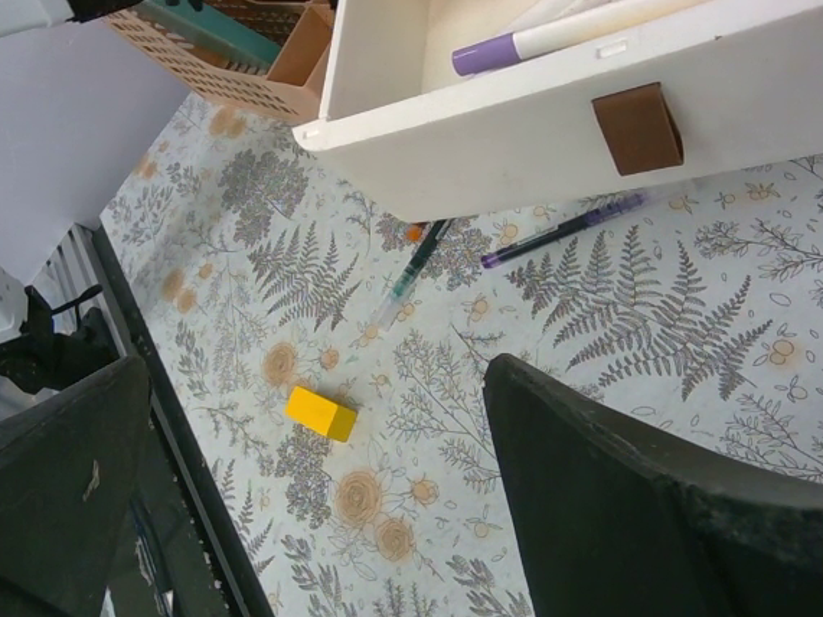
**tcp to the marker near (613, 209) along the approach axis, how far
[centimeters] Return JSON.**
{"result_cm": 21.9}

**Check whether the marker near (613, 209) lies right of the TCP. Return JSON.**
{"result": true}

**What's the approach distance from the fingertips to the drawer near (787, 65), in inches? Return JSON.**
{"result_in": 3.1}

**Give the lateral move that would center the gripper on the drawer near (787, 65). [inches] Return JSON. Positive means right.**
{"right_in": 5.2}

